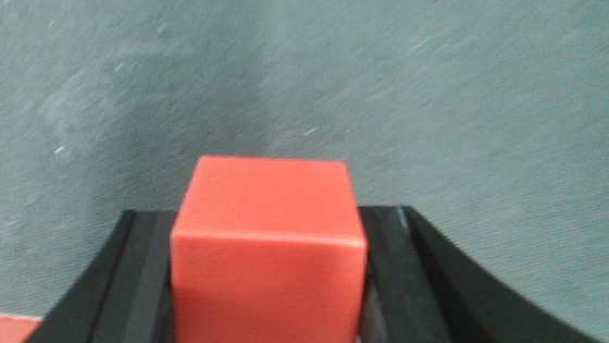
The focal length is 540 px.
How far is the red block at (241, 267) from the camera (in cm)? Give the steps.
True size ≈ 3.2 cm
Endpoints: (172, 267), (364, 267)
Size in the image = 364 − 172 = 192 px
Depth = focal length × true size ÷ size in the image = 540 × 3.2 ÷ 192 = 9.0 cm
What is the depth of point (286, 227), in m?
0.09
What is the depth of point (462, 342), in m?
0.07
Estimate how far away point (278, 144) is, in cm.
25.3
